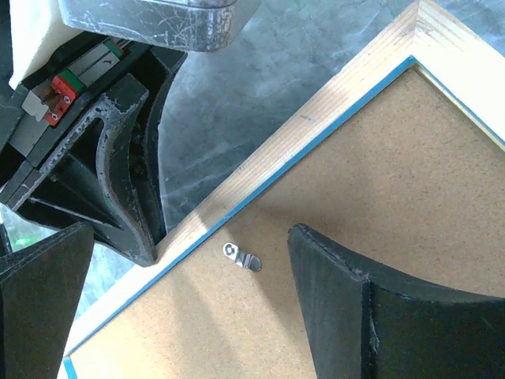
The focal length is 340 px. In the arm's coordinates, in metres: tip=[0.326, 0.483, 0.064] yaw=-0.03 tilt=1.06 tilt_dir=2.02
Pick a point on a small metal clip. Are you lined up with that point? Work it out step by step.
Small metal clip: at (242, 256)
Going straight down, the gripper lands at: (236, 225)
Offset right in the picture: about 0.004 m
Offset up in the picture: about -0.015 m
Picture right, in the arm's axes = (cos(yaw), sin(yaw)) = (cos(-0.03), sin(-0.03)) = (1.000, -0.030)
Picture up, in the arm's axes = (-sin(yaw), cos(yaw)) = (0.030, 1.000)
Move = offset right * picture right + offset up * picture up = 0.004 * (1.000, -0.030) + (-0.015) * (0.030, 1.000) = (0.004, -0.015) m
Target = tip + move = (0.326, 0.483) + (0.004, -0.015) = (0.330, 0.468) m
Length of the move = sqrt(0.004^2 + (-0.015)^2) = 0.016 m
Lined up (within 0.02 m)? 0.016 < 0.02, so yes
